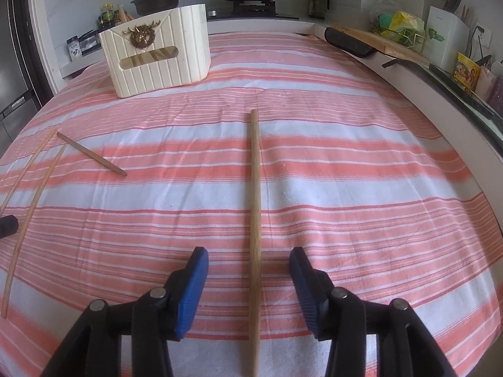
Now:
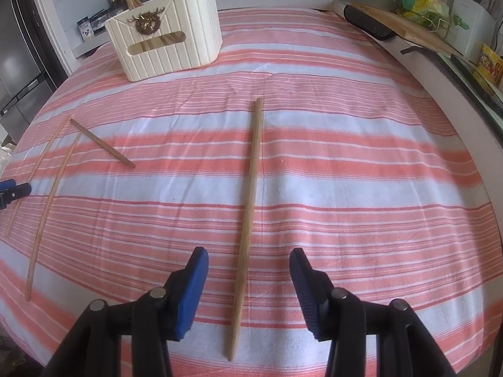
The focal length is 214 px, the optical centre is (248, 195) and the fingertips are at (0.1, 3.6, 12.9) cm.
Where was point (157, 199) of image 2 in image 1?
[151, 207]
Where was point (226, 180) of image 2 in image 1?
[227, 186]
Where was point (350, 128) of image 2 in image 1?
[344, 134]
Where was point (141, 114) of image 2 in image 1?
[132, 126]
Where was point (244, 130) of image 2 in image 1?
[241, 139]
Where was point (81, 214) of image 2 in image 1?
[67, 225]
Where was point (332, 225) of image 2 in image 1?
[342, 224]
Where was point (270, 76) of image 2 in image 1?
[262, 91]
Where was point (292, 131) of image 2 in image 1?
[290, 138]
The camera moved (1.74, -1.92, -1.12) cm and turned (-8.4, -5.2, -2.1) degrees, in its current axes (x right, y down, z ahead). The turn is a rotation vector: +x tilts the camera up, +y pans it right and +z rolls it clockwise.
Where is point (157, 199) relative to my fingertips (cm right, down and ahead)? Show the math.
Same point in image 1: (151, 207)
Lens distortion: small
Without the rotation = (151, 207) rotated by (8.4, 5.2, 2.1) degrees = (173, 173)
Shift in y = 173 - 199 = -26 px
Pixels from centre = 173 - 195 = -22 px
Depth = (focal length · move down - pixels from centre · move ahead) / shift = (214 · (-1.92) - (-22) · (-1.12)) / (-26) = (-410.88 - 24.64) / (-26) = -435.52 / (-26) = 16.8 cm
Right of the camera ≈ -7.6 cm
Down from the camera ≈ 0.3 cm
Offset = (right, down, depth) - fingertips = (-7.6, 0.3, 16.8) - (0.1, 3.6, 12.9) = (-7.7, -3.3, 3.9) cm
Would closing now pinch that exact spot? no
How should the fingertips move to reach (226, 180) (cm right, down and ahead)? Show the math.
Same point in image 1: (227, 186)
Lens distortion: small
Without the rotation = (227, 186) rotated by (8.4, 5.2, 2.1) degrees = (247, 154)
Shift in y = 154 - 180 = -26 px
Pixels from centre = 154 - 195 = -41 px
Depth = (focal length · move down - pixels from centre · move ahead) / shift = (214 · (-1.92) - (-41) · (-1.12)) / (-26) = (-410.88 - 45.92) / (-26) = -456.8 / (-26) = 17.6 cm
Right of the camera = (x - centre x) · depth / focal length = (226 - 248) · 17.6 / 214 = -1.8 cm
Down from the camera = (y - centre y) · depth / focal length = (180 - 195) · 17.6 / 214 = -1.2 cm
Offset = (right, down, depth) - fingertips = (-1.8, -1.2, 17.6) - (0.1, 3.6, 12.9) = (-1.9, -4.8, 4.7) cm
Would closing now pinch that exact spot? no
